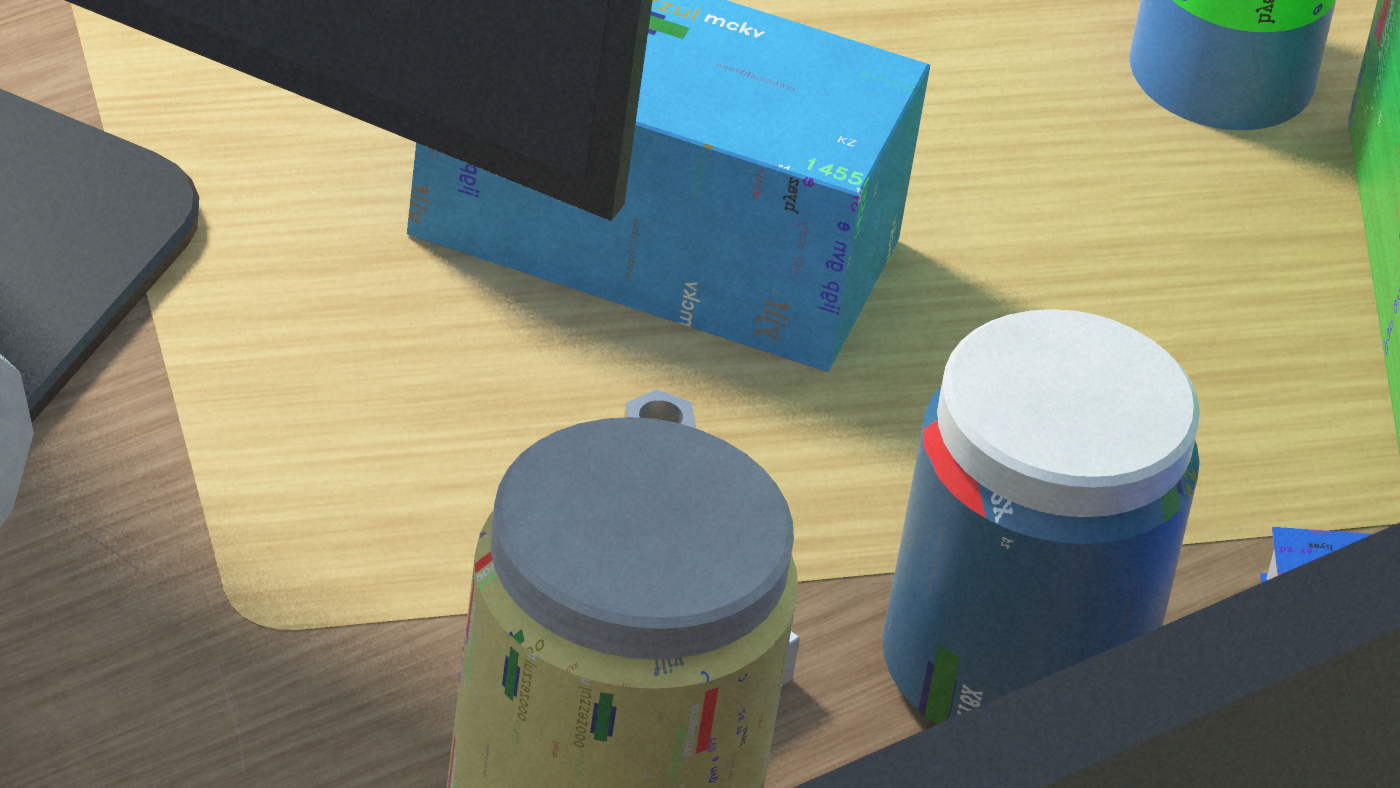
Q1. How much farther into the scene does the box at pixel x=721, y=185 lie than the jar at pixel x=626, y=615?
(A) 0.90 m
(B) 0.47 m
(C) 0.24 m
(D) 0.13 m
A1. C

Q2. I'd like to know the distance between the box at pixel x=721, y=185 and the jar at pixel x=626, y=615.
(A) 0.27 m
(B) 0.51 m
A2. A

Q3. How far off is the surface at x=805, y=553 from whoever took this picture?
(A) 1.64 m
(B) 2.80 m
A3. A

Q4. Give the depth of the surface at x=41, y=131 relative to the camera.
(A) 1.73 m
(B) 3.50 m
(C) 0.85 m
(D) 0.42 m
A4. A

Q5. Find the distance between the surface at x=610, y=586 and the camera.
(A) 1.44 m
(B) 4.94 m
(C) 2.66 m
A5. A

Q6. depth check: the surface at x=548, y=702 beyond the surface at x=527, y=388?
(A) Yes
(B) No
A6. B

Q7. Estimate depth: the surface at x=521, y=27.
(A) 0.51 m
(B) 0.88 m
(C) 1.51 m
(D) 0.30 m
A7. C

